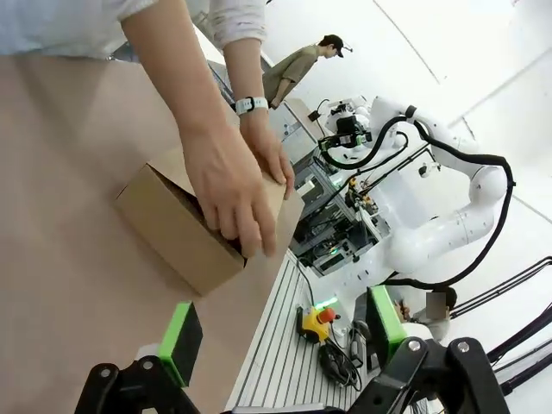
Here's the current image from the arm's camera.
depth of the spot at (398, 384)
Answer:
8 cm.
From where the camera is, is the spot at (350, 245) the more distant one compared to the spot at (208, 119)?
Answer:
Yes.
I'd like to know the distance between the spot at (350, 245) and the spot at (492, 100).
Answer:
288 cm.
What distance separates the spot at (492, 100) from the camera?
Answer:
329 cm.
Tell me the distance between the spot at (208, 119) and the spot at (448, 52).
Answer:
424 cm.
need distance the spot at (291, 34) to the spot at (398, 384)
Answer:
431 cm.
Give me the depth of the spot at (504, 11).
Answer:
277 cm.
